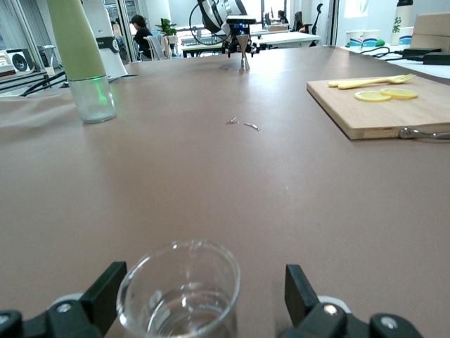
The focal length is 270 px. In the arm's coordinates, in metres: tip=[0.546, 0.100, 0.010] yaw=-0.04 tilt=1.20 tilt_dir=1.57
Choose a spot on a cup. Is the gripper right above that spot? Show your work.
Cup: pixel (179, 296)
Going straight down, the gripper lands at: (211, 284)
Gap right in the picture ≈ -0.020 m
Gap up in the picture ≈ -0.007 m
Picture right, in the arm's axes = (cos(yaw), sin(yaw)) = (cos(-0.04), sin(-0.04)) = (0.999, -0.040)
Picture up, in the arm's axes = (-sin(yaw), cos(yaw)) = (0.040, 0.999)
Move = gap right × picture right + gap up × picture up = -0.020 × (0.999, -0.040) + (-0.007) × (0.040, 0.999) = (-0.020, -0.006) m
Goal = tip + move = (0.546, 0.100) + (-0.020, -0.006) = (0.526, 0.094) m
Length of the move = √((-0.020)² + (-0.006)²) = 0.021 m
Lined up (within 0.02 m)? 0.021 ≥ 0.02, so no
